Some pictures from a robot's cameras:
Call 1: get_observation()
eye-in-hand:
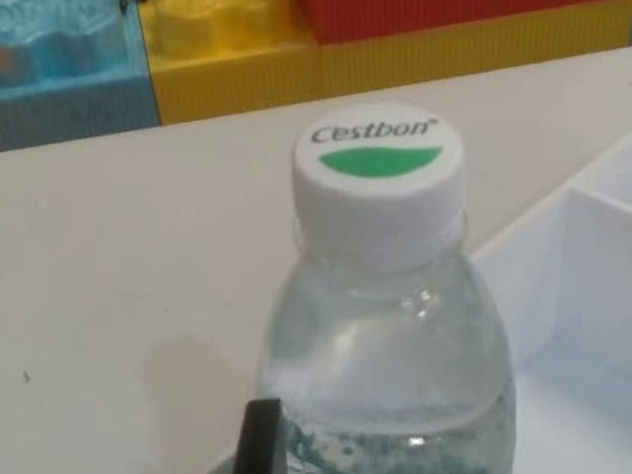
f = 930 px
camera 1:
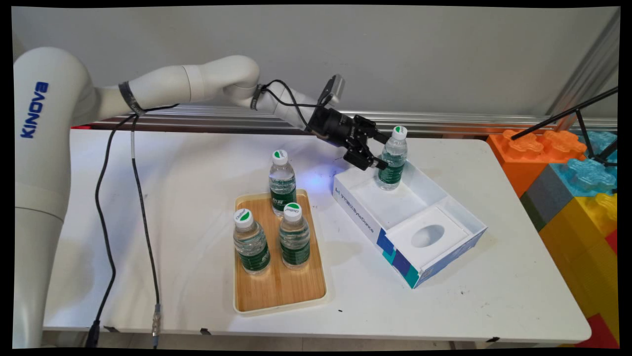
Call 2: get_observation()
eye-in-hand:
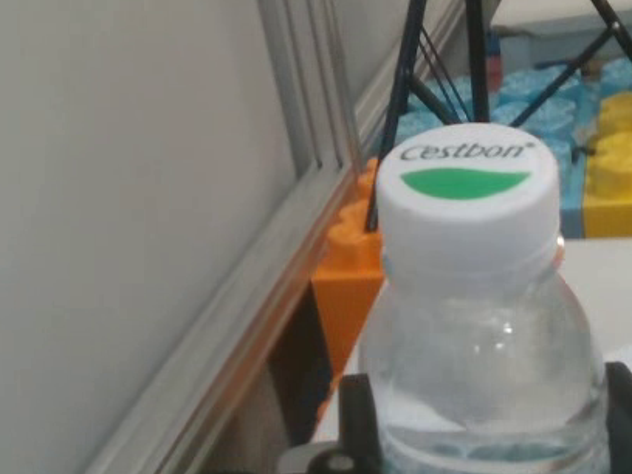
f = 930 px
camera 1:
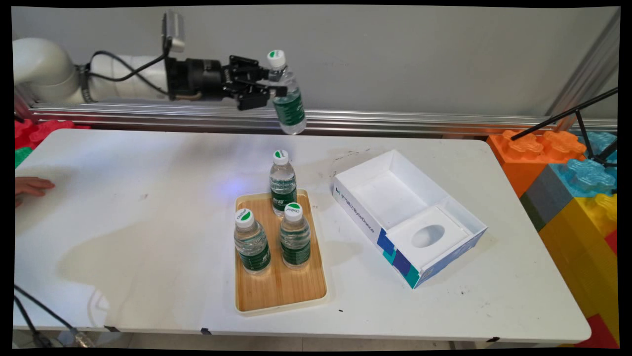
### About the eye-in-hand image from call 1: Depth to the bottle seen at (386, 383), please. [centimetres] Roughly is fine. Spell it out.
eighteen centimetres

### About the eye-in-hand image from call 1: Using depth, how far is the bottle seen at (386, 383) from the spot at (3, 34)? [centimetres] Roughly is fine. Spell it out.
sixty-eight centimetres

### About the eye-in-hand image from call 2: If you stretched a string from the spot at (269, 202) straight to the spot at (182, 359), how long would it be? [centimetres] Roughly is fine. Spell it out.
thirty-three centimetres

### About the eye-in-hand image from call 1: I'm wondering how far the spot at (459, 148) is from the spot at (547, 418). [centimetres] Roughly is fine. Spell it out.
twenty-one centimetres

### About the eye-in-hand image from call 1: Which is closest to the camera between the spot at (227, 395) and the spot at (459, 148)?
the spot at (459, 148)

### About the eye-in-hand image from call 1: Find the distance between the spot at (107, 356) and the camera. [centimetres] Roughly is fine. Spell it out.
thirty-nine centimetres

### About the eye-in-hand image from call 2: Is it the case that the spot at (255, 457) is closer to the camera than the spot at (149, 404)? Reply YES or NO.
NO

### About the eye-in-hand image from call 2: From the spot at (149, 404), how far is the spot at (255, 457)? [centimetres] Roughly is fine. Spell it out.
thirty-two centimetres

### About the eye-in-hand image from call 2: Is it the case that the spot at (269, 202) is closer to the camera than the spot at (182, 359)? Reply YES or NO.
NO

